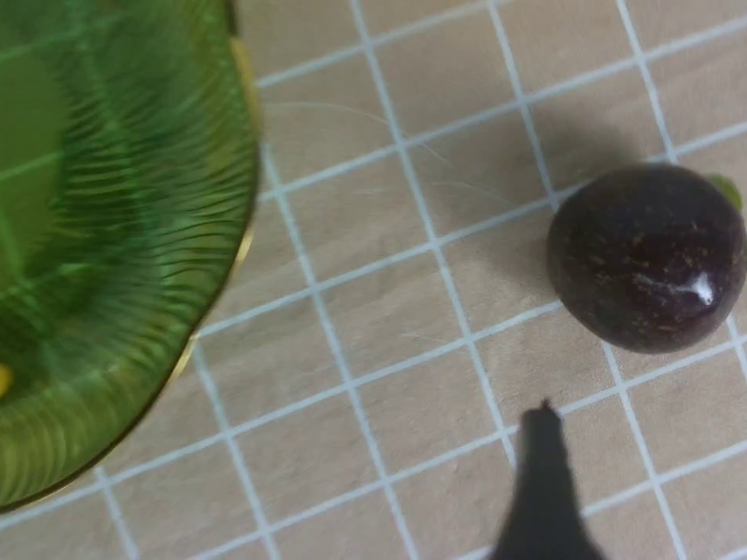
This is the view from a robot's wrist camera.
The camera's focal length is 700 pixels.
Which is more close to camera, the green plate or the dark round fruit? the dark round fruit
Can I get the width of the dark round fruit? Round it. 7 cm
